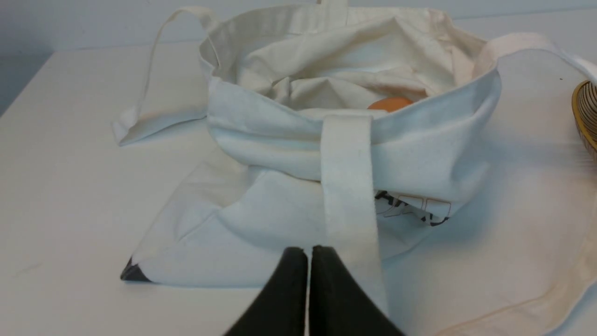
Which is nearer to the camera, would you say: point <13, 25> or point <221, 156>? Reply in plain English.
Point <221, 156> is closer.
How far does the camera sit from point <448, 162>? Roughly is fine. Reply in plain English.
About 221 millimetres.
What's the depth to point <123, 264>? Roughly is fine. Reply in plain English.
296 millimetres, roughly.
